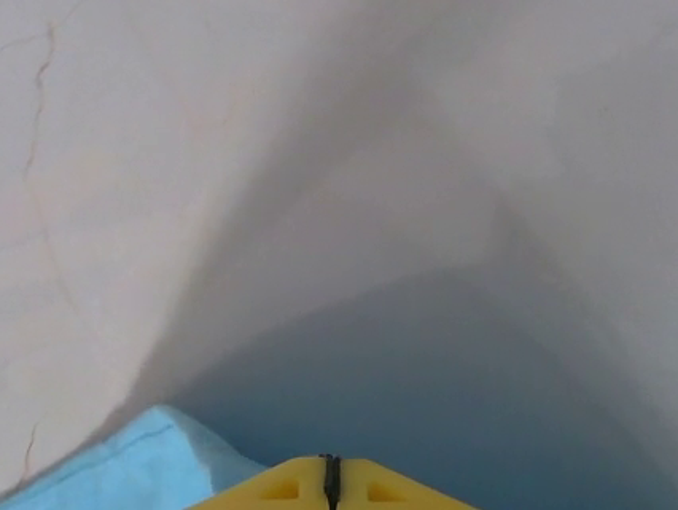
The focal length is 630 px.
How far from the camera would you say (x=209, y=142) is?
20.1 cm

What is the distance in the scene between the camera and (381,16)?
0.172 meters

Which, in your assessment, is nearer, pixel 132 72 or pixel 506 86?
pixel 506 86

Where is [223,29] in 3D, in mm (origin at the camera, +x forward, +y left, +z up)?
(190, 35, 68)

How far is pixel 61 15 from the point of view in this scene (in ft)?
0.696

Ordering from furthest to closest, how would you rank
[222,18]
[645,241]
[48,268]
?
[48,268] → [222,18] → [645,241]

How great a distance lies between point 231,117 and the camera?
0.642 ft

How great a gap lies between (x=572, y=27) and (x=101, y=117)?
0.152m

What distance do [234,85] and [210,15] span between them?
0.073 feet

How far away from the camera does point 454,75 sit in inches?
6.61

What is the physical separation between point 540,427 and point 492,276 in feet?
0.152

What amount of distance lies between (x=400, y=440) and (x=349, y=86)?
10.9 centimetres

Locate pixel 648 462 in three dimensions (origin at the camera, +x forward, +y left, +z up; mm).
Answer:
(170, -85, -57)

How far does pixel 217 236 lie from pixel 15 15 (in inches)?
4.31

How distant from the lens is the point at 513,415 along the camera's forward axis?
0.596 ft

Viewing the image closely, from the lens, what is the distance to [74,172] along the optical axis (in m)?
0.225

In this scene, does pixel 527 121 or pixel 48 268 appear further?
pixel 48 268

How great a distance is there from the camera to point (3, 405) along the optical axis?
26.8 centimetres

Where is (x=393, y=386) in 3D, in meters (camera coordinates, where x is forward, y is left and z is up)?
(0.194, -0.017, -0.041)

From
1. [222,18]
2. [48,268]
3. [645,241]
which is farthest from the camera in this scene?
[48,268]

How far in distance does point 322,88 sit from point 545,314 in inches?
3.54

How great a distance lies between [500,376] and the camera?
7.12 inches

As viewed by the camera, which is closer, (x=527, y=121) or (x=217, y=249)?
(x=527, y=121)
